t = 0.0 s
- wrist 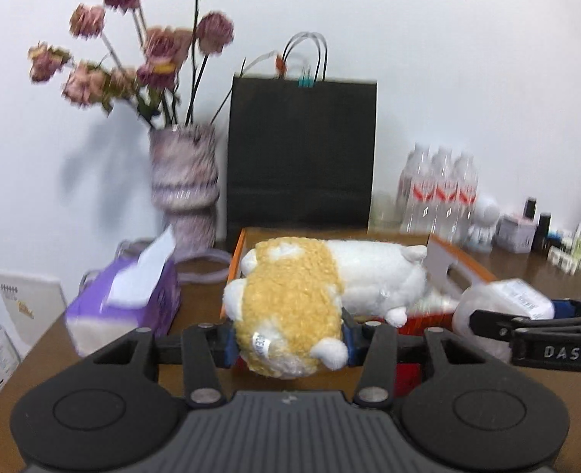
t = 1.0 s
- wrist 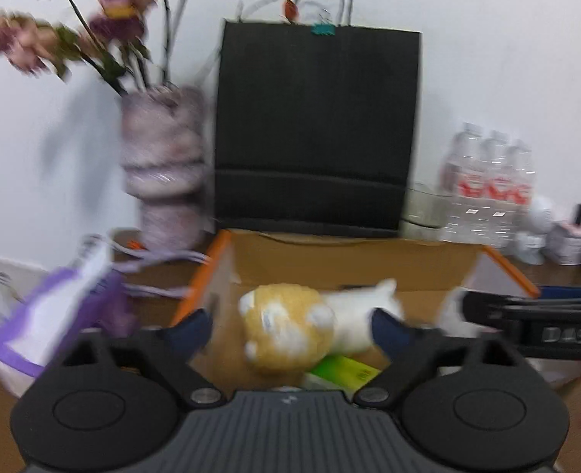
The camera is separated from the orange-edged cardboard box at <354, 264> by 12.7 in.
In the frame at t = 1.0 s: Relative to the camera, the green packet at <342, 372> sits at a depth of 7.6 in.
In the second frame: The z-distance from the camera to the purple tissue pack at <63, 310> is 5.5 in.
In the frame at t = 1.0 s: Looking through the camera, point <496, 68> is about 13.7 in away.
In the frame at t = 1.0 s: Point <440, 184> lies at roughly 17.4 in from the camera.
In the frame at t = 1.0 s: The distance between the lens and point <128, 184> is 13.6 in.
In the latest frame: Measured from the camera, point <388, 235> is 14.2 in away.
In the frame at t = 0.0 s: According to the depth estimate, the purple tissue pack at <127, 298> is 9.2 in from the camera.
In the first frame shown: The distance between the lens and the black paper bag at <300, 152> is 18.4 in.
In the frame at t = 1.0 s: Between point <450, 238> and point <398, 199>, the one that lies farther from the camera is point <450, 238>.
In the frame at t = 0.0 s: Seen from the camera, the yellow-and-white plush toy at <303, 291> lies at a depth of 4.8 in.
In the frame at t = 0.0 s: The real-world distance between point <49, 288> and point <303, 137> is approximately 33.8 in.
